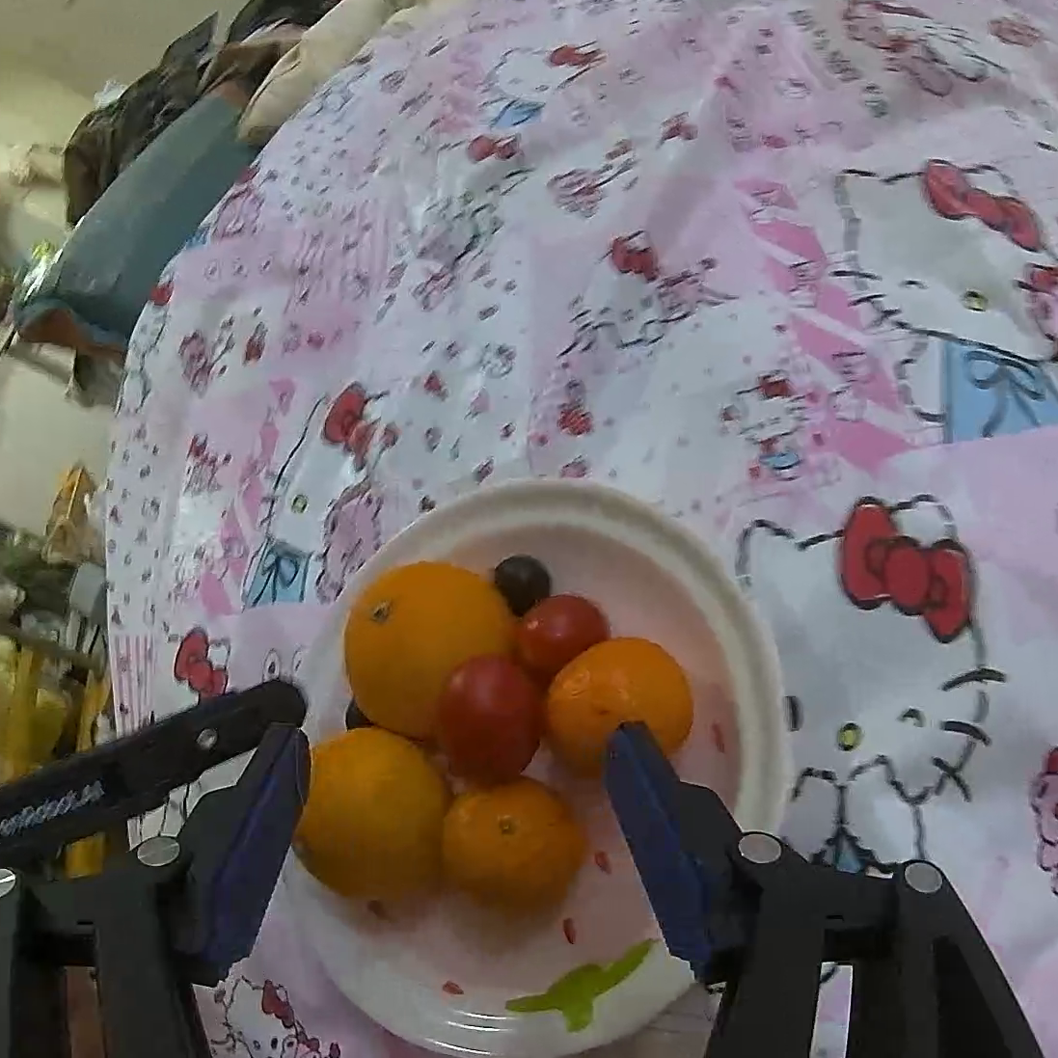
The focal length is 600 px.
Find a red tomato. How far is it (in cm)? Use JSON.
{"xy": [492, 705], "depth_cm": 16.2}
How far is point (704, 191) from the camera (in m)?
0.21
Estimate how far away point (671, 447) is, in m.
0.19
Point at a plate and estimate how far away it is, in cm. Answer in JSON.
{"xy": [449, 975], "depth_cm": 17.2}
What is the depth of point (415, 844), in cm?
17.2
